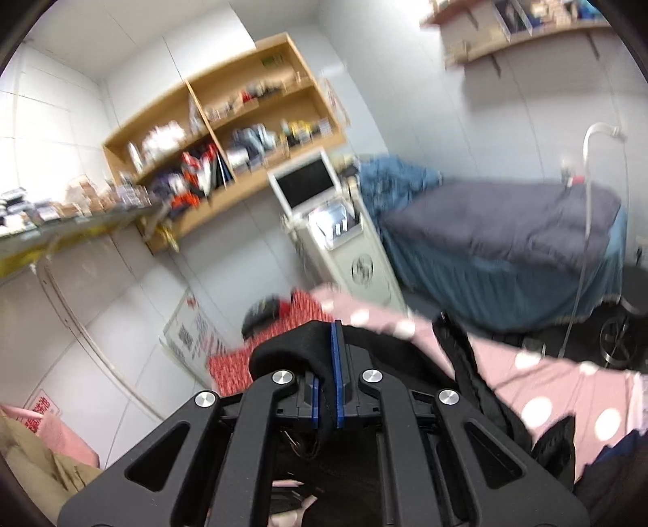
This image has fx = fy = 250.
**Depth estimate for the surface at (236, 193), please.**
Approximately 4.5 feet.

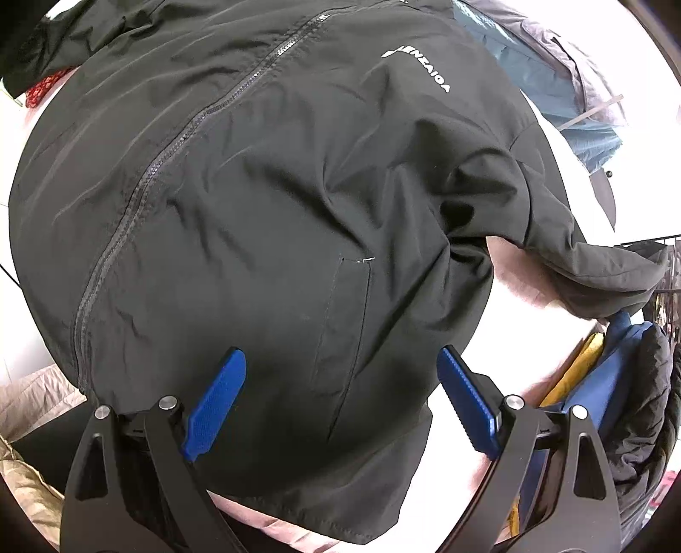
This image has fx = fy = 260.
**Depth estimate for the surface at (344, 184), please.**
Approximately 0.6 feet.

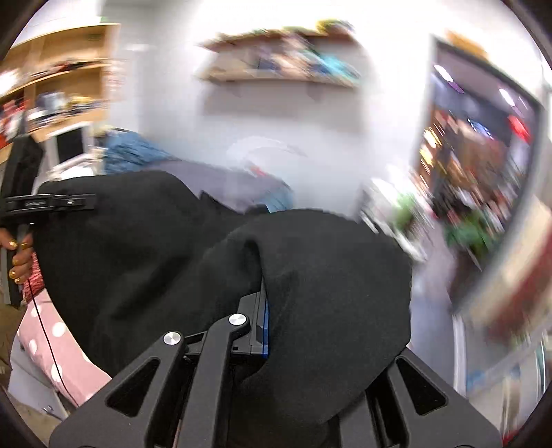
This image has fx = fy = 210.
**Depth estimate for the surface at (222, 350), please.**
Approximately 0.2 feet.

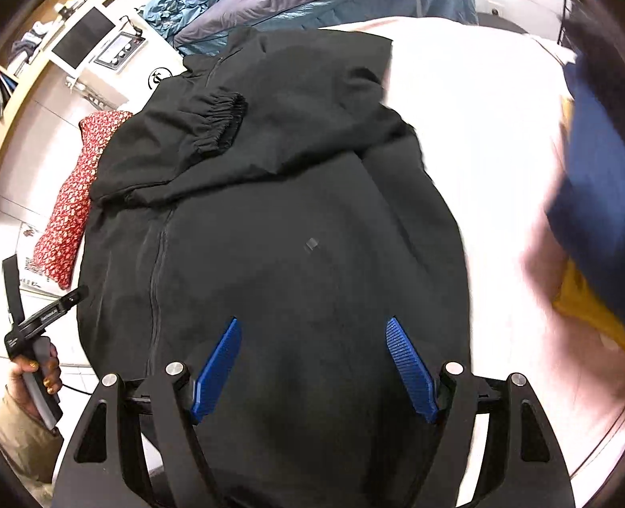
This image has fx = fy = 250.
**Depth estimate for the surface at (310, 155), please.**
Approximately 0.7 feet.

